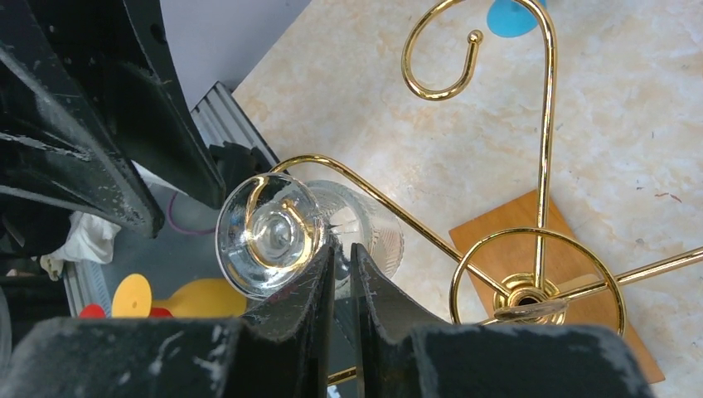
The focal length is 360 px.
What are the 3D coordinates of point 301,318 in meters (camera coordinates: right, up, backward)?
(-0.010, -0.024, -0.074)

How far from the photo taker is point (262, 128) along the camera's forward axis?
66.2 cm

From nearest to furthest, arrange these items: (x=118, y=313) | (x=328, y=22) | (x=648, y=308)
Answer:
(x=648, y=308) → (x=118, y=313) → (x=328, y=22)

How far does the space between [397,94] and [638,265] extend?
1.214 ft

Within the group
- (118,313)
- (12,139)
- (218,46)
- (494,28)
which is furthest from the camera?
(218,46)

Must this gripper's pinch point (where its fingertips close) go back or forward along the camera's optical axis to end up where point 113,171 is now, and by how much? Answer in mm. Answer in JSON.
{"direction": "back", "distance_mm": 20}

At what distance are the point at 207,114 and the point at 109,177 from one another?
2.167 feet

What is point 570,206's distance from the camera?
40.9cm

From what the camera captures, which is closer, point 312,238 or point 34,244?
point 312,238

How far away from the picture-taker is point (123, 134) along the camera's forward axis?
17.0 cm

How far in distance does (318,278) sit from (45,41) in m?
0.122

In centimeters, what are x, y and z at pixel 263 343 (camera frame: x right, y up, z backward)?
(-1.0, -1.6, -4.1)

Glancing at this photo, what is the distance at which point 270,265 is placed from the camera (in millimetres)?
151

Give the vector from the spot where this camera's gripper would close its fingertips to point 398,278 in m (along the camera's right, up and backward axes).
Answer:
(0.067, -0.083, -0.333)

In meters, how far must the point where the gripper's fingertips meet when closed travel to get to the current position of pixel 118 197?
0.088

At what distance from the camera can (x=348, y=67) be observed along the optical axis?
1.979 ft

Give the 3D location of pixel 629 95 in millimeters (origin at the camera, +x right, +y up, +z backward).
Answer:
(320, 122, -408)

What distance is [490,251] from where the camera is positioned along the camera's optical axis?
42.0cm

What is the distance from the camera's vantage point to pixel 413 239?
0.484 metres

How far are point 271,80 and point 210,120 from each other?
0.158m

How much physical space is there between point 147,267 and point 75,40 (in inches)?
26.16

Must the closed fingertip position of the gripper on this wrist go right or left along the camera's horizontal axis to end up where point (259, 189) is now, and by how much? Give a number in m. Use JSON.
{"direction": "left", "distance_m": 0.037}

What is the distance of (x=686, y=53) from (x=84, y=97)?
55.1cm

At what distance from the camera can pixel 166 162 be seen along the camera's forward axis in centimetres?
16.4

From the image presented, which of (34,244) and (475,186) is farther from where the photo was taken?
(34,244)

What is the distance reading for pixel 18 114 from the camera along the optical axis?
0.450ft

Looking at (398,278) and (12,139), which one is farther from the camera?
(398,278)
